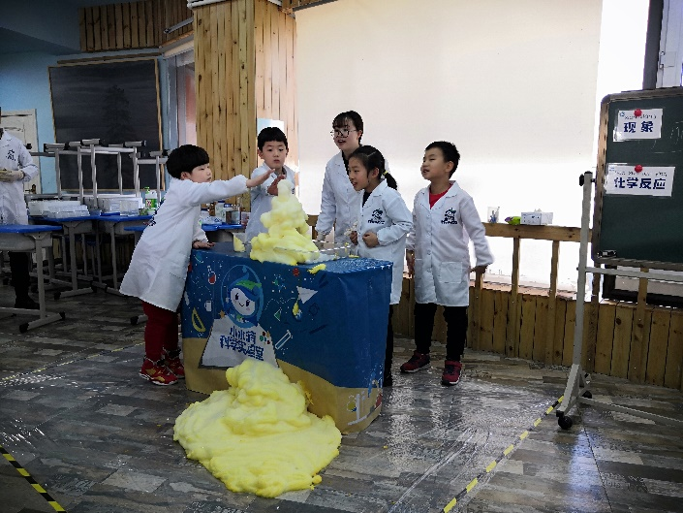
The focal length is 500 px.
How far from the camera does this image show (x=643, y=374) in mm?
2980

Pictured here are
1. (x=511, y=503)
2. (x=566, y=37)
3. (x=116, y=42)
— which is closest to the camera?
(x=511, y=503)

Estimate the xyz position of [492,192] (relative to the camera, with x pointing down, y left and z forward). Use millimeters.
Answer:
(-463, -1094, 3619)

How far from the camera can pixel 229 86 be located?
4.89m

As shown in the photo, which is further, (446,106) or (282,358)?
(446,106)

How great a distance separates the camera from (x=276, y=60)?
191 inches

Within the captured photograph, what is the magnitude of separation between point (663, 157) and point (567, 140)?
108 cm

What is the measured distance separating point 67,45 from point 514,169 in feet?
21.1

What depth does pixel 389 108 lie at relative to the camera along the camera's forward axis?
4102 millimetres

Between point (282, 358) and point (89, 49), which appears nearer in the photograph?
point (282, 358)

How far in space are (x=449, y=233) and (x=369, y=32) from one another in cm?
222

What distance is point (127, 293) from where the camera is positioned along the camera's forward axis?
9.18 feet

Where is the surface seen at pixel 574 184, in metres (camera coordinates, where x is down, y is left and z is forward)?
(-0.47, -1.54, 3.30)

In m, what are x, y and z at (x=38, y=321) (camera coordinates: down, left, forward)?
(0.53, 2.47, 4.07)

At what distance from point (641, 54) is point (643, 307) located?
1.55 meters

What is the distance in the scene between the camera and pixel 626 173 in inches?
93.4

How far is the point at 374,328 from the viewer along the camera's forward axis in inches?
89.0

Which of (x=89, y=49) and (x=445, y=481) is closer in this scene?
(x=445, y=481)

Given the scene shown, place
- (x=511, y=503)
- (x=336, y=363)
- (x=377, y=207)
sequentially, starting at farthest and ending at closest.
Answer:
(x=377, y=207), (x=336, y=363), (x=511, y=503)

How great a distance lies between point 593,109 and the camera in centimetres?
321

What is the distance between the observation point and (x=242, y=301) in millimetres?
2410

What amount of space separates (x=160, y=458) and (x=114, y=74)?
20.4 ft

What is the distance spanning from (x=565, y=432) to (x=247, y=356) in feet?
5.04
